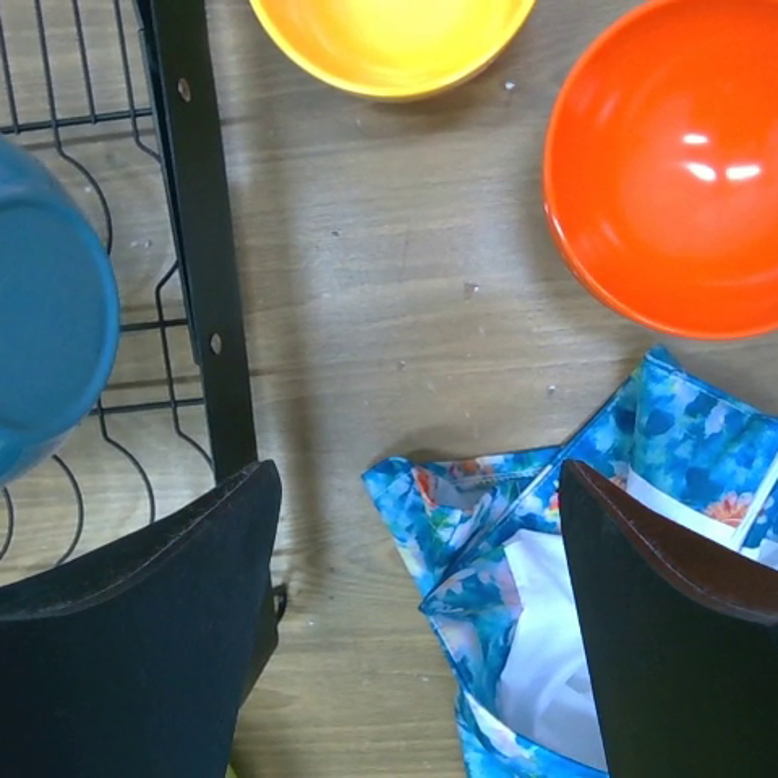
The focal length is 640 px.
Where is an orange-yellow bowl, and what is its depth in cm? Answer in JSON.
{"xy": [381, 49], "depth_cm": 25.9}
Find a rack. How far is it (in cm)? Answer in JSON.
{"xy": [101, 85], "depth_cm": 28.8}
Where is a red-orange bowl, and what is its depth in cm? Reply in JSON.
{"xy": [723, 145], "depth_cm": 22.5}
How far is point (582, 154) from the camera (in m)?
0.21
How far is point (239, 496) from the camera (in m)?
0.12
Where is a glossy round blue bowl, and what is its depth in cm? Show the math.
Location: (18, 287)
Endpoints: (19, 148), (19, 474)
Size in the image = 474 - 148 = 326 px
Actual size ~ 9.5 cm
Distance from the camera = focal length * actual size / size in the image = 640 * 9.5 / 326 = 18.7 cm
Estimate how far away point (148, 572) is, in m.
0.08
